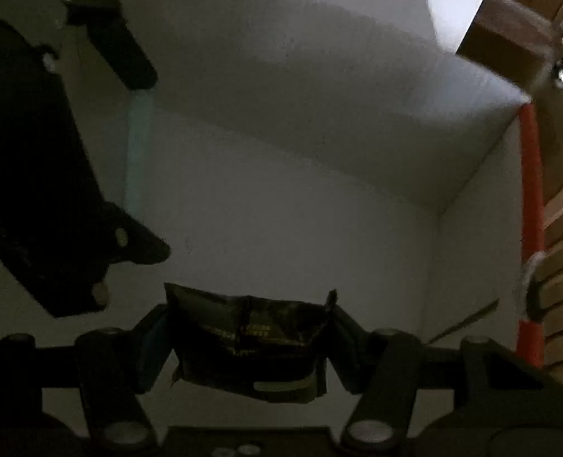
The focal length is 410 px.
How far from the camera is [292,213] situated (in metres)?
0.27

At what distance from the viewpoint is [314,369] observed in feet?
0.37

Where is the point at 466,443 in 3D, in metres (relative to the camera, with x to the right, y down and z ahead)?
(0.029, 0.033, 0.054)

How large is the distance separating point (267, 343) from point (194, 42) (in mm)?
194

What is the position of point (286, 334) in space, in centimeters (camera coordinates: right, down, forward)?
(0.1, 2.8, 10.8)

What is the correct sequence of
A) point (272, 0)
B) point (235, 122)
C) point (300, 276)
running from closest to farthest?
point (272, 0) < point (300, 276) < point (235, 122)

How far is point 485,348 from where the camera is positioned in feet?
0.27

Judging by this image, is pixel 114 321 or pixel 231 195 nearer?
pixel 114 321

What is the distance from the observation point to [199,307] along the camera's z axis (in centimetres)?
11.1

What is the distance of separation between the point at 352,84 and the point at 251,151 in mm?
89

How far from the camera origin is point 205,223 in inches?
9.98

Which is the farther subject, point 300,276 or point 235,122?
point 235,122

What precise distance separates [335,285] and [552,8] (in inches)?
94.83

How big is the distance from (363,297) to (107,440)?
20.3cm

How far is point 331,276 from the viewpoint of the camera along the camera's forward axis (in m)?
0.25

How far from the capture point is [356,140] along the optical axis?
0.27 meters

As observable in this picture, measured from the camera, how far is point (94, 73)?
25.6cm

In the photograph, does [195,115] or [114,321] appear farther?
[195,115]

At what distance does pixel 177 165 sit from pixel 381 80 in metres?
0.14

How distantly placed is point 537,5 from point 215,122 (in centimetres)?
244.6

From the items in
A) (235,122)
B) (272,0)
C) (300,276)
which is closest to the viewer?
(272,0)

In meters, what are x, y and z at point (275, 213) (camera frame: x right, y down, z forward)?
(-0.004, -0.010, 0.265)

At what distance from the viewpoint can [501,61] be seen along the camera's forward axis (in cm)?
171.2
